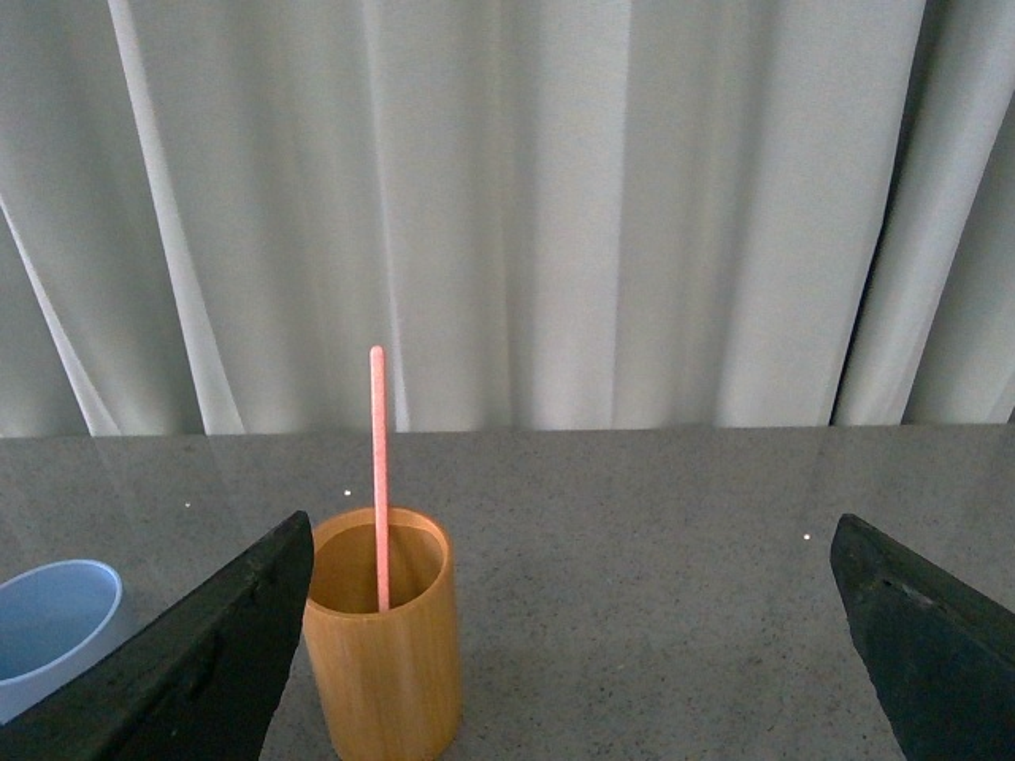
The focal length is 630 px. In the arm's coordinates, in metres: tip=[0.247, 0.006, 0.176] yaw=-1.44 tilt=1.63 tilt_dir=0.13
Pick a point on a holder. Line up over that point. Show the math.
Holder: at (384, 658)
Spot straight below the gripper: below the picture
Error right in the picture ~ -0.071 m
Error up in the picture ~ 0.128 m
Picture right, in the arm's axes = (cos(yaw), sin(yaw)) = (cos(-1.44), sin(-1.44)) = (0.130, -0.991)
Picture up, in the arm's axes = (-sin(yaw), cos(yaw)) = (0.991, 0.130)
Move = error right * picture right + error up * picture up = -0.071 * (0.130, -0.991) + 0.128 * (0.991, 0.130) = (0.118, 0.087) m
New position = tip + move = (0.247, 0.006) + (0.118, 0.087) = (0.365, 0.093) m
Distance to move = sqrt(0.118**2 + 0.087**2) = 0.147 m
Lined up before moving (within 0.02 m)? 0.147 >= 0.02, so no
